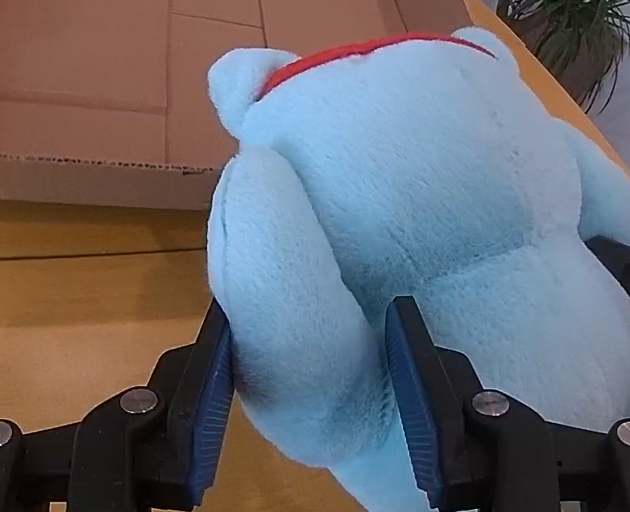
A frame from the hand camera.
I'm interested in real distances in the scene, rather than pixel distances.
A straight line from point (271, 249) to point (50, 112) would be 26.4 cm long.
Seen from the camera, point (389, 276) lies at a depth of 11.6 cm.
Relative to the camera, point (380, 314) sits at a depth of 11.9 cm.
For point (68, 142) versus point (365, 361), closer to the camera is point (365, 361).
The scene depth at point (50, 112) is 28.5 cm.
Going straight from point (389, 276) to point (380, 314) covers 1.0 cm.
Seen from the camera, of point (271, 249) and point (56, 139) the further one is point (56, 139).
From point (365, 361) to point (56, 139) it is 27.2 cm.
